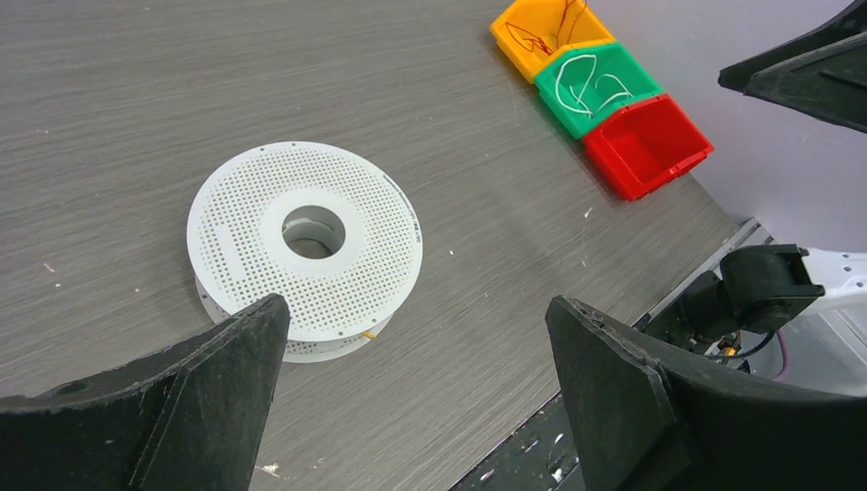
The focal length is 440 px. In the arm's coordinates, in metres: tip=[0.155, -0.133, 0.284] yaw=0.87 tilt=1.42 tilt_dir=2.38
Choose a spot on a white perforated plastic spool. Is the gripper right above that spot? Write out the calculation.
White perforated plastic spool: at (345, 291)
Spot straight below the gripper: (319, 425)
Error right in the image ≈ 0.001 m
Error up in the image ≈ 0.096 m
Image right, in the arm's axes = (cos(yaw), sin(yaw)) = (cos(0.87), sin(0.87)) = (0.645, 0.764)
Image up, in the arm's axes = (-sin(yaw), cos(yaw)) = (-0.764, 0.645)
Move = error right × image right + error up × image up = 0.001 × (0.645, 0.764) + 0.096 × (-0.764, 0.645) = (-0.073, 0.063) m
Target = tip + move = (0.155, -0.133) + (-0.073, 0.063) = (0.082, -0.070) m
Length of the move = √((-0.073)² + 0.063²) = 0.096 m
Lined up (within 0.02 m)? 0.096 ≥ 0.02, so no
